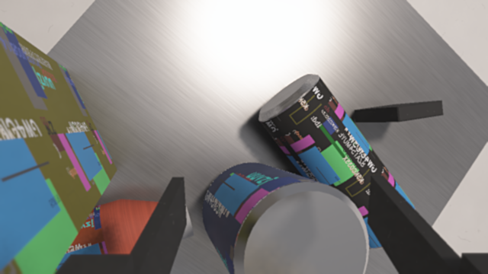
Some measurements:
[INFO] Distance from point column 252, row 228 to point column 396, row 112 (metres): 0.145 m
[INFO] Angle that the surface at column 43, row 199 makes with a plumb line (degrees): 0 deg
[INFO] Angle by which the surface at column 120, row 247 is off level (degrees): 3 deg
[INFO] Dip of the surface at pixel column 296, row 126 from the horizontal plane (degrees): 35 deg
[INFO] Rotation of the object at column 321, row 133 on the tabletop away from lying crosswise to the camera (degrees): 50 deg
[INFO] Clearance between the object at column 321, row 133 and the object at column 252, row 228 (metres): 0.008 m
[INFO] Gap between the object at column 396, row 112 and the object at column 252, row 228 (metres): 0.078 m
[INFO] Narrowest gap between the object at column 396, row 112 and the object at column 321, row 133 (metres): 0.017 m
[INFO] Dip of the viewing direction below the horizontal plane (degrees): 75 deg
